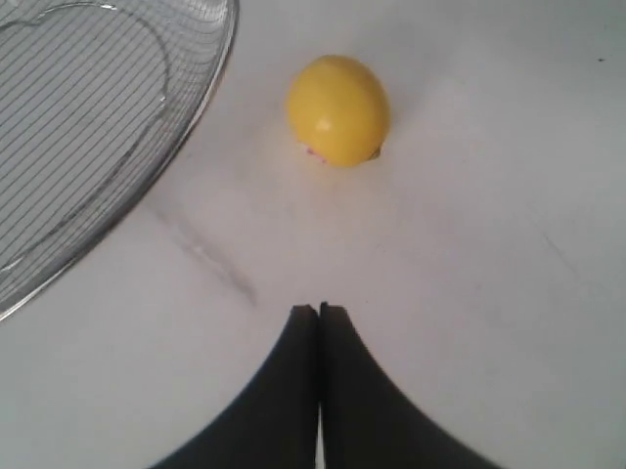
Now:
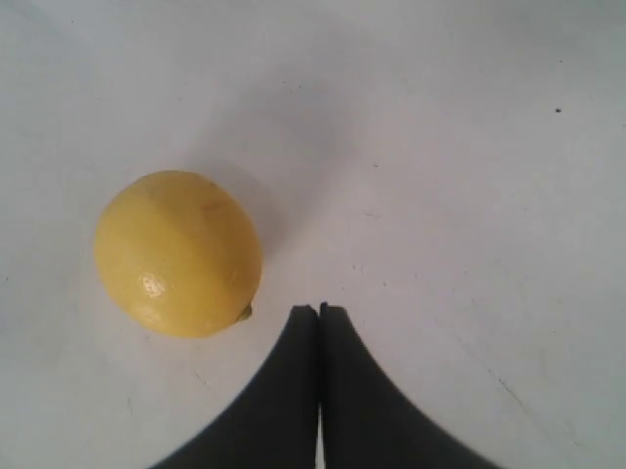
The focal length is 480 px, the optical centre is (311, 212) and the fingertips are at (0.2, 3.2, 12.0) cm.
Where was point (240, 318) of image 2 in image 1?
[372, 156]
